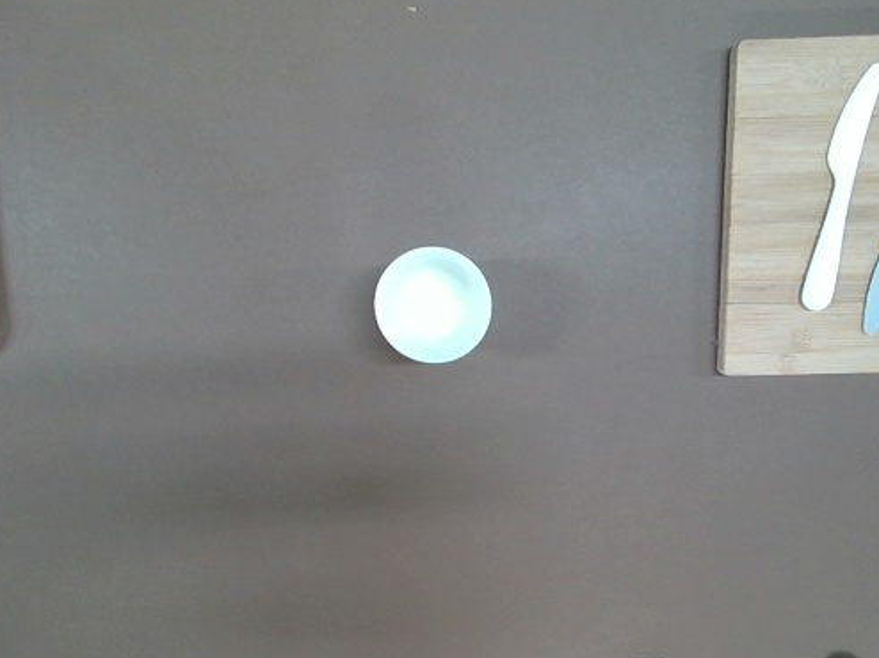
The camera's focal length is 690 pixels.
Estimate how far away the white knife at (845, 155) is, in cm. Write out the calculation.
Real span ≈ 16.6 cm
Opposite edges: (811, 308), (865, 72)
Span in the image = √((865 − 811)² + (308 − 72)²) = 242 px
Depth = focal length × real span ÷ span in the image = 690 × 16.6 ÷ 242 = 47.3 cm
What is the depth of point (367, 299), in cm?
53.0
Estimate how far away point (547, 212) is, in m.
0.52
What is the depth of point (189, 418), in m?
0.55
